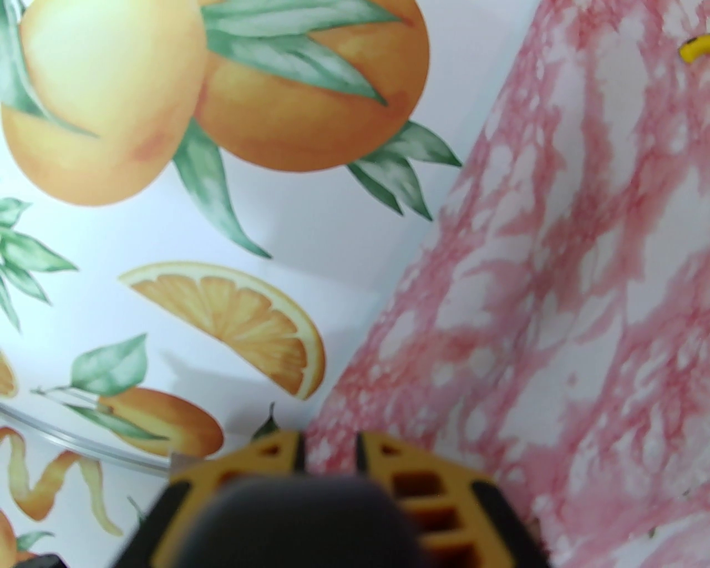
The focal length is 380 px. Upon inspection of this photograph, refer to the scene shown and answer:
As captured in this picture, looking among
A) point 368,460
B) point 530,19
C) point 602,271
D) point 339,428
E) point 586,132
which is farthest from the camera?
point 339,428

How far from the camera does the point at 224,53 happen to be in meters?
0.32

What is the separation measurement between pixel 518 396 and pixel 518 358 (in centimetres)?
3.1

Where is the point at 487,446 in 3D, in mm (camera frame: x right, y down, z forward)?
(129, 148, 258)

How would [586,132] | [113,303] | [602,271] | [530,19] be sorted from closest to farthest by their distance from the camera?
[602,271]
[586,132]
[530,19]
[113,303]

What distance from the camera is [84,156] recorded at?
0.34 m

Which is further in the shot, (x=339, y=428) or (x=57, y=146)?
(x=339, y=428)

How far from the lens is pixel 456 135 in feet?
1.31

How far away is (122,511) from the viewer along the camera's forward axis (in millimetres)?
583

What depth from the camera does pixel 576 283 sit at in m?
0.23

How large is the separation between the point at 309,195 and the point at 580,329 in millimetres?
314

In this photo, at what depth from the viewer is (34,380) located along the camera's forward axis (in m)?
0.53

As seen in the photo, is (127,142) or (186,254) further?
(186,254)

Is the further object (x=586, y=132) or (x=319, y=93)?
(x=319, y=93)

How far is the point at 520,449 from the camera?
227mm

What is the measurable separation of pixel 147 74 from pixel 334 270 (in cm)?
33.5

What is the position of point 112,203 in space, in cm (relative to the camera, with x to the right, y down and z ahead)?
(-26.7, -7.8, 38.3)

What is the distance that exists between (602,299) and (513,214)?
0.13 m

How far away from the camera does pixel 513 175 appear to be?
317 mm

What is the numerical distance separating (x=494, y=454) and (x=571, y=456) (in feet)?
0.25

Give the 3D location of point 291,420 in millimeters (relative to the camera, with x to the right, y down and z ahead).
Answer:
(-79, 290, 656)

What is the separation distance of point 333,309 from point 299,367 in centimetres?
12.9

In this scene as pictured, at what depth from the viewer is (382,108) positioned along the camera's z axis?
372mm
